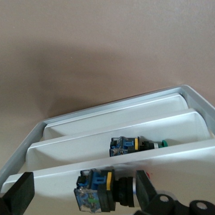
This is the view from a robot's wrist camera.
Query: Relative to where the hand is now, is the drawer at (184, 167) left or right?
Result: Right.
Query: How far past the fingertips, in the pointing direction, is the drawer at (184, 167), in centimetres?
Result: 0.9 centimetres.
